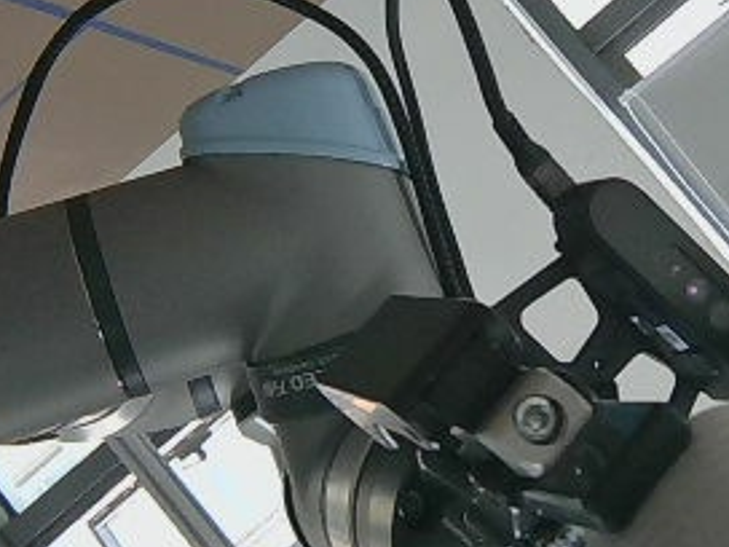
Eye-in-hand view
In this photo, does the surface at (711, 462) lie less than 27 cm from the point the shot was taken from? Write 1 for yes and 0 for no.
1
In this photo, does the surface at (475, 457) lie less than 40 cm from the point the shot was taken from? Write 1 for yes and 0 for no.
1
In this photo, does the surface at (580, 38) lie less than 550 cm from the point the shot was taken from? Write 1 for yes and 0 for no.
1
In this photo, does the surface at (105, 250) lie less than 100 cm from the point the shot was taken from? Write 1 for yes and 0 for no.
1
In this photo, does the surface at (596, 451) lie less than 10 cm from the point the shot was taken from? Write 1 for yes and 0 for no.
0
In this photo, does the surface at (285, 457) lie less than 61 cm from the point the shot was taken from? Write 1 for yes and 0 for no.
1
